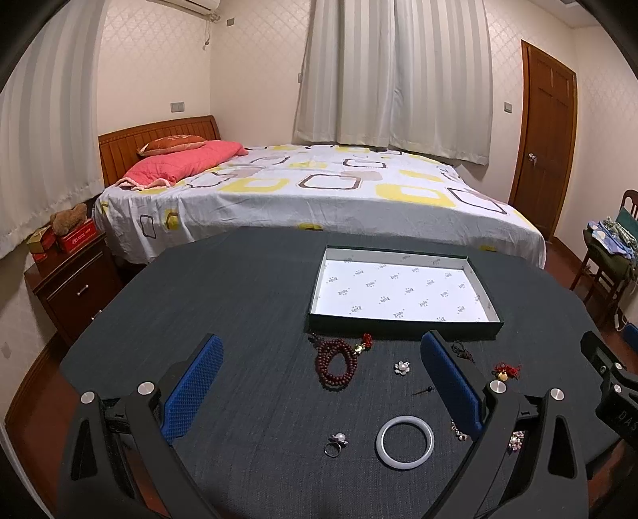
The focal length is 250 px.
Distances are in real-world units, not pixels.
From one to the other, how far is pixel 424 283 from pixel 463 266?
0.129m

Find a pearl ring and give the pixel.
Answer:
(336, 442)

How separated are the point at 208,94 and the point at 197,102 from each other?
20.1cm

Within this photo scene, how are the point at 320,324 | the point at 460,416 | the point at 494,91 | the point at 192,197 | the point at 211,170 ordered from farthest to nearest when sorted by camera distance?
the point at 494,91, the point at 211,170, the point at 192,197, the point at 320,324, the point at 460,416

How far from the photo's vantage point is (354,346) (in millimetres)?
337

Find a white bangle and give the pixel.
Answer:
(404, 441)

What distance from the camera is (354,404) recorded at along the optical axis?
10.19 inches

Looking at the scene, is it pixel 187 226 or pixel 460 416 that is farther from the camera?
pixel 187 226

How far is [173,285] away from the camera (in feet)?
1.508

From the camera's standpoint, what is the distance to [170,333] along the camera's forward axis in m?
0.346

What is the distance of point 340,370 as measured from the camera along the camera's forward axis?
304mm

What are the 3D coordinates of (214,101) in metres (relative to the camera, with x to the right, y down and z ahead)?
(-1.006, -1.518, 1.847)

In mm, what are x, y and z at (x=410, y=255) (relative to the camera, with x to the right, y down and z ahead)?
(196, -10, 503)

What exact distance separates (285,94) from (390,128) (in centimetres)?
93.0

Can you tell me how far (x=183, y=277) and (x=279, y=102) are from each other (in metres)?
1.925

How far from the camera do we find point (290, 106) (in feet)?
5.934

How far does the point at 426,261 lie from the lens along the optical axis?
1.646 feet

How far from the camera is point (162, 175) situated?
1.007 m

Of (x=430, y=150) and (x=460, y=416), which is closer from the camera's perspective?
(x=460, y=416)

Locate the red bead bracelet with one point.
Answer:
(336, 363)

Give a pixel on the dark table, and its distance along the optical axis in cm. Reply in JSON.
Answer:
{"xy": [239, 299], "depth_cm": 42.9}
